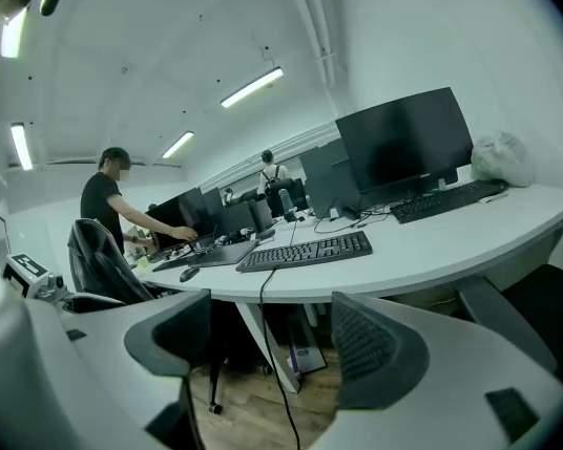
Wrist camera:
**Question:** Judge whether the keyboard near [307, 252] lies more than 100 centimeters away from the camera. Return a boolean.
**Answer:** False

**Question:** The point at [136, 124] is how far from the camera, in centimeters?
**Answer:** 219 centimeters

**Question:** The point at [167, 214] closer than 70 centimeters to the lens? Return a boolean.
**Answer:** False

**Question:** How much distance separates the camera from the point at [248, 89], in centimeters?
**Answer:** 208 centimeters

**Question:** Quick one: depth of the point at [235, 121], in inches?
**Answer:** 130 inches

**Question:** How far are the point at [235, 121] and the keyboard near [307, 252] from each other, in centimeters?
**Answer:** 400 centimeters

